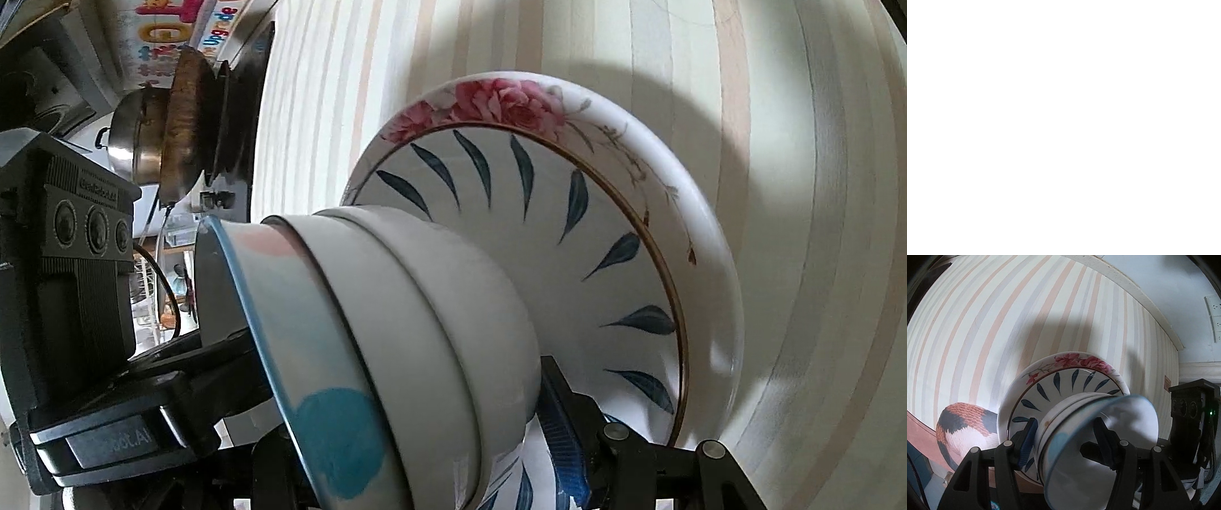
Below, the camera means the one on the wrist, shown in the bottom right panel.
Prompt: How far off is the striped tablecloth at (x=989, y=329) from whoever took this picture in centimetres?
Response: 13.8

Prompt: Tell me how much more distant the spot at pixel (x=1047, y=348) is than the larger rose-rimmed plate at (x=1079, y=361). Measure in centimetres.
Response: 2.8

Prompt: Estimate the true distance between the spot at pixel (x=1025, y=488) and the larger rose-rimmed plate at (x=1079, y=361). Measure in centimetres.
Response: 24.6

Prompt: How do the blue-leaf plate at (x=1056, y=386) and the spot at pixel (x=1044, y=457) compare, which is closer to the camera?
Response: spot at pixel (x=1044, y=457)

